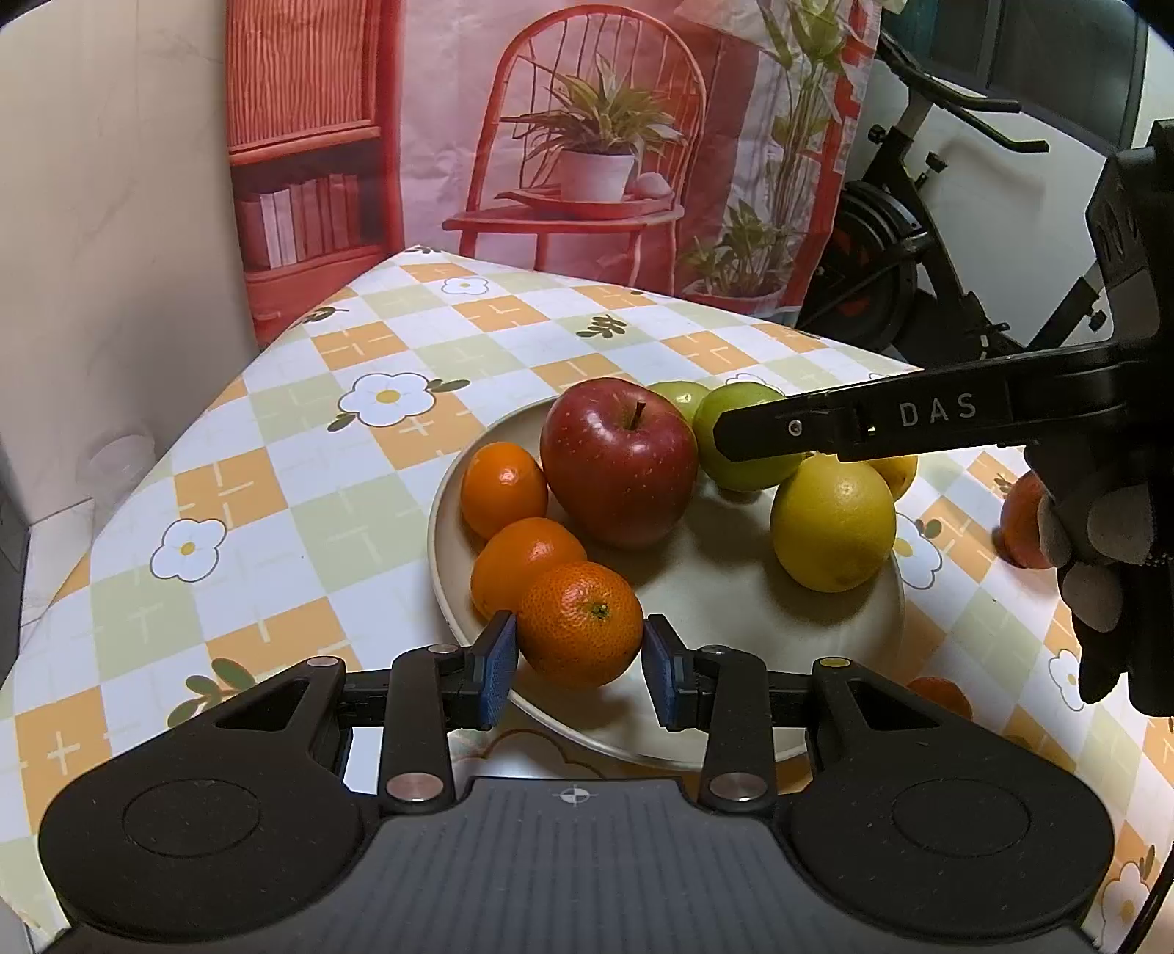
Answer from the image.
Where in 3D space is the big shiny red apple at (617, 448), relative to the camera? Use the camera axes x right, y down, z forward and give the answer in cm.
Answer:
1.5, -1.7, 19.5
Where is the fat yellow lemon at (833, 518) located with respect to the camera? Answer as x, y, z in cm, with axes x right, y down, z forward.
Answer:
9.9, 0.9, 19.4
